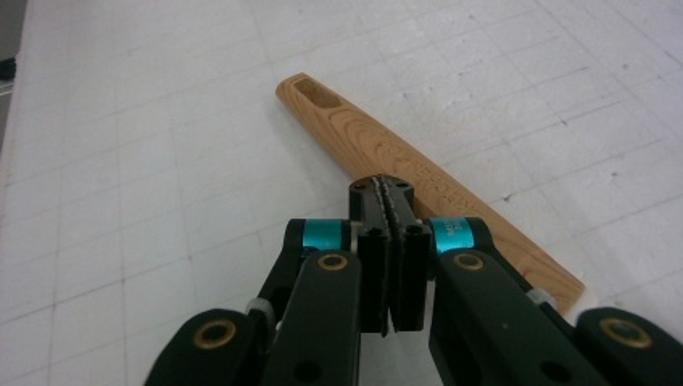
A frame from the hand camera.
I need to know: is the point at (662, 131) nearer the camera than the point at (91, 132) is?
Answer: yes
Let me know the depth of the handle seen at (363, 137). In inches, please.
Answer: Approximately 4.3 inches.
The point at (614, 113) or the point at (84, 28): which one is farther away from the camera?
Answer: It's the point at (84, 28).
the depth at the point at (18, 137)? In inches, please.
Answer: Looks like 6.2 inches.
